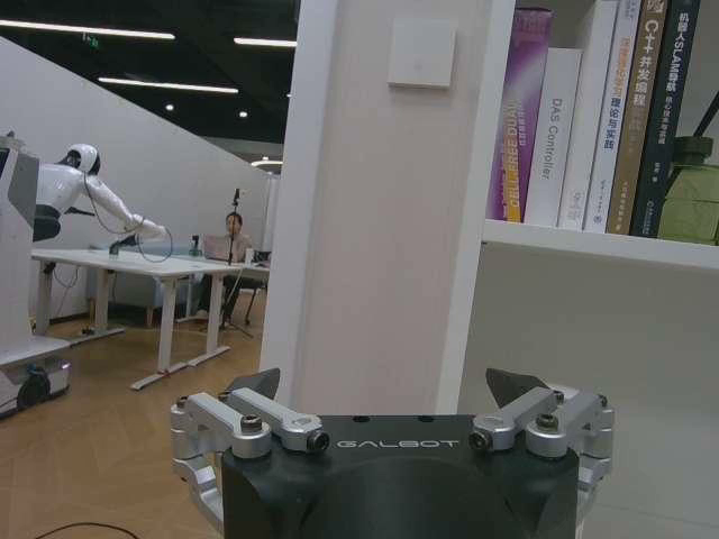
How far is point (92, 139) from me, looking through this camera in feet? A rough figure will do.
13
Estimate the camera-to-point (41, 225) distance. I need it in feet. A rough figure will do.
7
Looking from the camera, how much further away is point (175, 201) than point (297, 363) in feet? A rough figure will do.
15
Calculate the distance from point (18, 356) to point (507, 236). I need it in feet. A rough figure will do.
8
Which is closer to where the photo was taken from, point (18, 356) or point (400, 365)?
point (400, 365)
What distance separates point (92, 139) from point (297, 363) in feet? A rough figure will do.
14
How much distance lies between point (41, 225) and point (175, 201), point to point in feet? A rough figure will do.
10
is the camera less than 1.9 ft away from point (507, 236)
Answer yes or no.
Yes.
